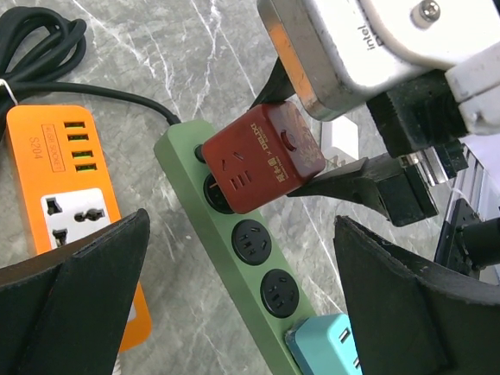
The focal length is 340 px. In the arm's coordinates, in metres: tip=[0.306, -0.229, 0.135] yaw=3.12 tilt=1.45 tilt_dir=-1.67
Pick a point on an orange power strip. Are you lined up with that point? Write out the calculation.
Orange power strip: at (66, 180)
Going straight down, the gripper lands at: (240, 222)
Gap right in the image ≈ -0.072 m
Gap up in the image ≈ 0.043 m
Image right, in the arm's axes = (cos(yaw), sin(yaw)) = (cos(3.12), sin(3.12)) = (-1.000, 0.022)
Image up, in the arm's axes = (-sin(yaw), cos(yaw)) = (-0.022, -1.000)
Move = gap right × image right + gap up × image up = -0.072 × (-1.000, 0.022) + 0.043 × (-0.022, -1.000) = (0.071, -0.045) m
Goal = tip + move = (0.306, -0.229) + (0.071, -0.045) = (0.377, -0.274) m
Length of the move = √(0.071² + (-0.045)²) = 0.084 m
Lined up (within 0.02 m)? 0.084 ≥ 0.02, so no
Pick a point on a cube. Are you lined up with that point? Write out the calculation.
Cube: at (267, 158)
Going straight down, the gripper lands at: (240, 222)
Gap right in the image ≈ 0.029 m
Gap up in the image ≈ 0.058 m
Image right, in the arm's axes = (cos(yaw), sin(yaw)) = (cos(3.12), sin(3.12)) = (-1.000, 0.022)
Image up, in the arm's axes = (-sin(yaw), cos(yaw)) = (-0.022, -1.000)
Move = gap right × image right + gap up × image up = 0.029 × (-1.000, 0.022) + 0.058 × (-0.022, -1.000) = (-0.030, -0.057) m
Goal = tip + move = (0.306, -0.229) + (-0.030, -0.057) = (0.276, -0.286) m
Length of the move = √((-0.030)² + (-0.057)²) = 0.064 m
Lined up (within 0.02 m)? 0.064 ≥ 0.02, so no
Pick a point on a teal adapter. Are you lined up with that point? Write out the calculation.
Teal adapter: at (328, 352)
Going straight down, the gripper lands at: (240, 222)
Gap right in the image ≈ 0.102 m
Gap up in the image ≈ -0.043 m
Image right, in the arm's axes = (cos(yaw), sin(yaw)) = (cos(3.12), sin(3.12)) = (-1.000, 0.022)
Image up, in the arm's axes = (-sin(yaw), cos(yaw)) = (-0.022, -1.000)
Move = gap right × image right + gap up × image up = 0.102 × (-1.000, 0.022) + (-0.043) × (-0.022, -1.000) = (-0.101, 0.045) m
Goal = tip + move = (0.306, -0.229) + (-0.101, 0.045) = (0.205, -0.184) m
Length of the move = √((-0.101)² + 0.045²) = 0.111 m
Lined up (within 0.02 m)? 0.111 ≥ 0.02, so no
